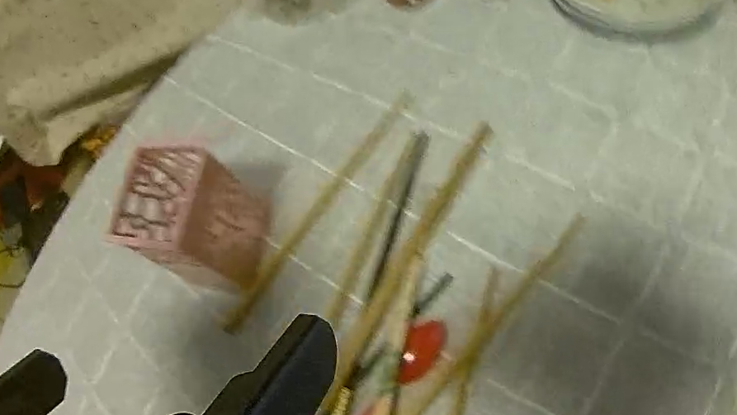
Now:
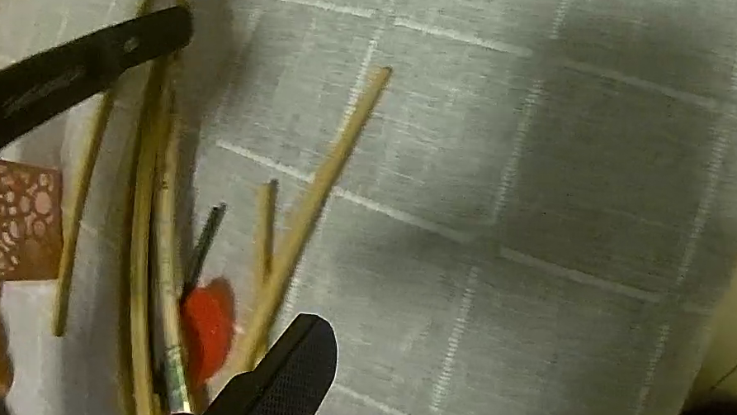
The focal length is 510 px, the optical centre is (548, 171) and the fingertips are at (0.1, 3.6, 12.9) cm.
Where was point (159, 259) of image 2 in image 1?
[397, 295]
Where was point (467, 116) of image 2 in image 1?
[626, 255]
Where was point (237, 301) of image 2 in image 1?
[450, 338]
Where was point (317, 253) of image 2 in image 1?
[520, 315]
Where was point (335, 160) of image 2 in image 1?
[542, 264]
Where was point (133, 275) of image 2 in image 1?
[349, 303]
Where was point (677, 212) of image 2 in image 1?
[733, 321]
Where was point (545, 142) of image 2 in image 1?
[668, 276]
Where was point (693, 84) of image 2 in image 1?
out of view
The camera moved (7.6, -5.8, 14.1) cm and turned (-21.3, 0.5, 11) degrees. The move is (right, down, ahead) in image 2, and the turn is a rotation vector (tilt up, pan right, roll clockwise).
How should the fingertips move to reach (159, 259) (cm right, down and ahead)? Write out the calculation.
Match in image 1: (397, 295)
Lens distortion: too large to triangulate
Depth ~ 17.7 cm
Right of the camera ~ -17.5 cm
Down from the camera ~ 3.9 cm
Offset = (right, down, depth) - fingertips = (-17.5, 3.9, 17.7) - (0.1, 3.6, 12.9) = (-17.6, 0.3, 4.8) cm
Would closing now pinch that exact spot? no
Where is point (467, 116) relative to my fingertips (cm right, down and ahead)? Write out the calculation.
Match in image 1: (626, 255)
Lens distortion: small
With the camera's turn undone = (626, 255) rotated by (21.3, -0.5, -11) degrees = (619, 48)
Disparity in x = 619 - 467 = 152 px
Pixels from centre = 619 - 548 = 71 px
Depth = (focal length * move right - pixels from centre * move ahead) / disparity = (510 * 7.6 - 71 * 14.1) / 152 = (3876 - 1001.1) / 152 = 2874.9 / 152 = 18.9 cm
Right of the camera = (x - centre x) * depth / focal length = (467 - 548) * 18.9 / 510 = -3.0 cm
Down from the camera = (y - centre y) * depth / focal length = (116 - 171) * 18.9 / 510 = -2.0 cm
Offset = (right, down, depth) - fingertips = (-3.0, -2.0, 18.9) - (0.1, 3.6, 12.9) = (-3.1, -5.6, 6.0) cm
Would closing now pinch that exact spot? no
